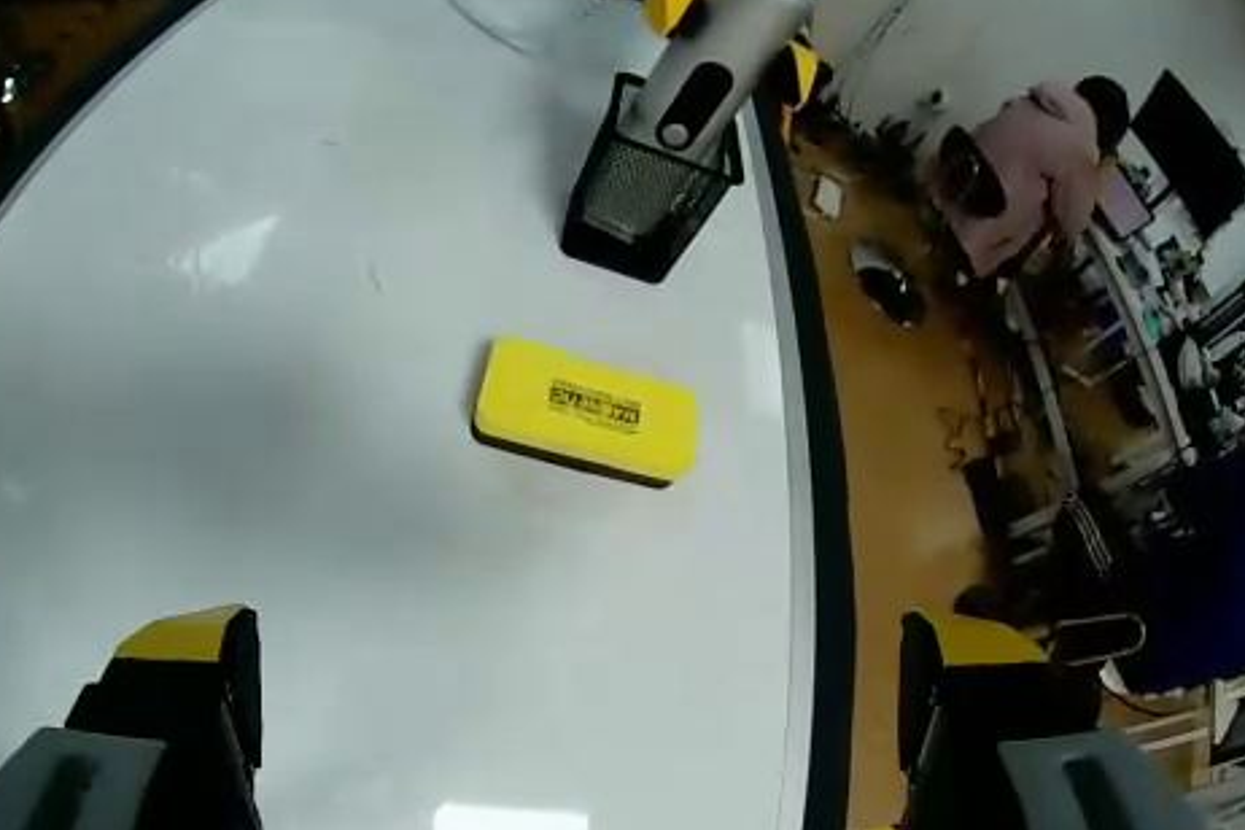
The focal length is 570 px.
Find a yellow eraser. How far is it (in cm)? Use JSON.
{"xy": [561, 408], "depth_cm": 26.8}
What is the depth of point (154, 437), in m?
0.219
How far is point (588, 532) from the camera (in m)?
0.268
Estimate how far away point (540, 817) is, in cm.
19.3
